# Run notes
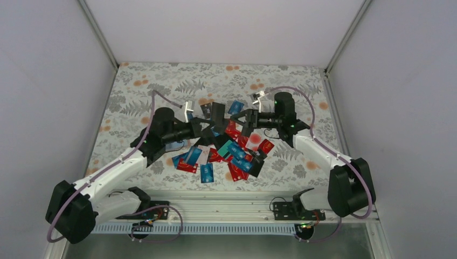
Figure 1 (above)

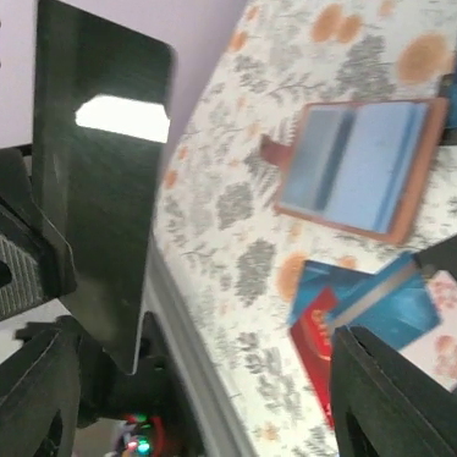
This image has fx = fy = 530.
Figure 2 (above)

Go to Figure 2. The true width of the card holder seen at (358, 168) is 10.1 cm.
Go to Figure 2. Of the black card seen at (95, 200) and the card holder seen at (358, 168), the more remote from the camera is the card holder.
